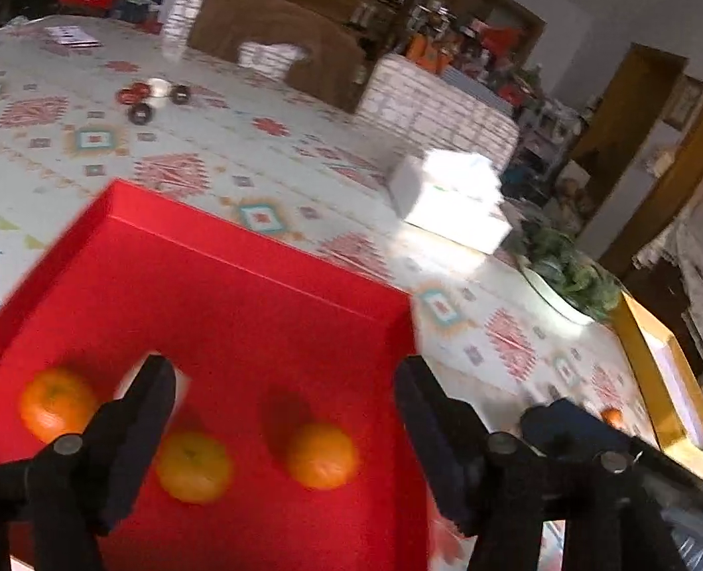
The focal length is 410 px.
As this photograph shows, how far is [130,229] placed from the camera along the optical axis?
0.253 m

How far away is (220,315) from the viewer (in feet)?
0.806

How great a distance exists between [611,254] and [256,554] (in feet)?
10.286

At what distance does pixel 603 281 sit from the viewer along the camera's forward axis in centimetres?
51.9

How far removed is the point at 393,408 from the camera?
25.7cm

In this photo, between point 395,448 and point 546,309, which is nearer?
point 395,448

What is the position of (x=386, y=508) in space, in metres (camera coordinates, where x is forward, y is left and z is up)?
(0.202, -0.024, -0.123)

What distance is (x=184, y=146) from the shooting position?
1.217ft

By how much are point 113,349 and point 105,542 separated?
105 mm

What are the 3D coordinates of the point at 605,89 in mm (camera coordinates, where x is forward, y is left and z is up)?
(3121, -2602, 1813)

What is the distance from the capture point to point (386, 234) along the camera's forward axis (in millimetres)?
427

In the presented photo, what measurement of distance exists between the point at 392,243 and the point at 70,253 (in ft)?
0.996

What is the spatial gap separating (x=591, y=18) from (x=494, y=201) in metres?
4.861

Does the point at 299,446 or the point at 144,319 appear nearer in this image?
the point at 299,446

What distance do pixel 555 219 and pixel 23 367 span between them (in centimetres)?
384.8

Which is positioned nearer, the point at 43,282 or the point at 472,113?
the point at 43,282

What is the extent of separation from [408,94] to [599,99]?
354.2cm

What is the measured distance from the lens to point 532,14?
3.540 meters

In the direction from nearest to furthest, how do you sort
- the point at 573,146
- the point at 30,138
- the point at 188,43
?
the point at 30,138 → the point at 188,43 → the point at 573,146

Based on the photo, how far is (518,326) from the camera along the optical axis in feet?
1.395

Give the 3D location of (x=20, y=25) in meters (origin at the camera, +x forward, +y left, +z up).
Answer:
(0.414, 0.548, 0.444)

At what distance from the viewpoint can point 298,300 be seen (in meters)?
0.289

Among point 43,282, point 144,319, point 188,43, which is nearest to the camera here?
point 43,282
